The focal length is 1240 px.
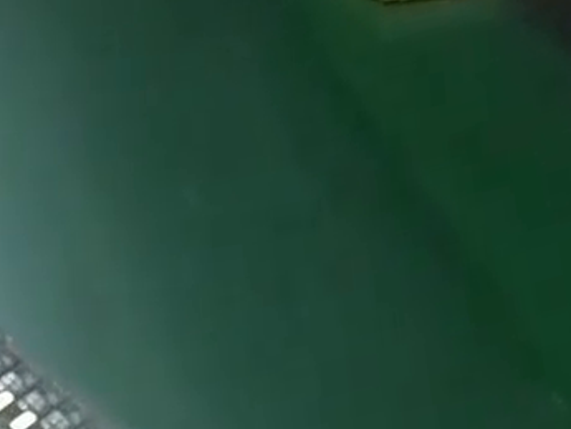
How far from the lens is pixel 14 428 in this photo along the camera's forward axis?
36.4 centimetres

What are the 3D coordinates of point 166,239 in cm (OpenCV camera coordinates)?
(-10.6, 2.2, 110.5)

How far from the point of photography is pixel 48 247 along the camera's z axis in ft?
3.661

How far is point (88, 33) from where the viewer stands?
38.31 inches

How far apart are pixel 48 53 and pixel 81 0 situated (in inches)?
2.31

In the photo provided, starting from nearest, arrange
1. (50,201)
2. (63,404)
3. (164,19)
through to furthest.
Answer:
(63,404), (164,19), (50,201)

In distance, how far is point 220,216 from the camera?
109.9 centimetres

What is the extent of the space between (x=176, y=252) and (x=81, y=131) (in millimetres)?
143

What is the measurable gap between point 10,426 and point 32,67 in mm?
656

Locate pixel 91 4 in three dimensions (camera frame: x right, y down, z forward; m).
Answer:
(-0.150, -0.163, 0.950)

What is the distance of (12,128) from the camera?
1.040m

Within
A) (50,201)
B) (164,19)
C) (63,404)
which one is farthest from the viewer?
(50,201)

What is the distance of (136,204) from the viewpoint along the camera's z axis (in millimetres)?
1101

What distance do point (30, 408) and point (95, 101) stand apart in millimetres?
682

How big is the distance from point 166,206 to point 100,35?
18.6 cm

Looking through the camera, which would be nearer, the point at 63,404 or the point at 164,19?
the point at 63,404

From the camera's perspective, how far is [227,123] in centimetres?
104.6

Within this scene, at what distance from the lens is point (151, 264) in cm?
111.5

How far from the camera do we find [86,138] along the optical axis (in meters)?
1.053

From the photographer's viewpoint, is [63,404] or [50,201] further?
[50,201]

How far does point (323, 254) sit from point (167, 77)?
0.230m

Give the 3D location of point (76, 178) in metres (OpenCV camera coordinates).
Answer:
(-0.183, -0.032, 1.079)
